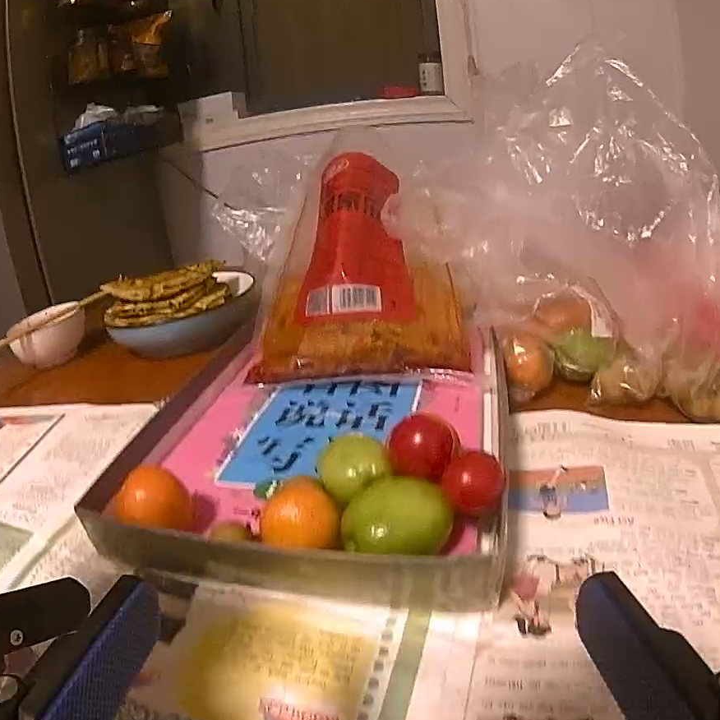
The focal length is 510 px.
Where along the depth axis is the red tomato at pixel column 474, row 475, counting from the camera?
22.2 centimetres
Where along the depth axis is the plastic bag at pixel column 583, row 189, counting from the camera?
29.8 centimetres
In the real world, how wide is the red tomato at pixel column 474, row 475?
2.8 centimetres
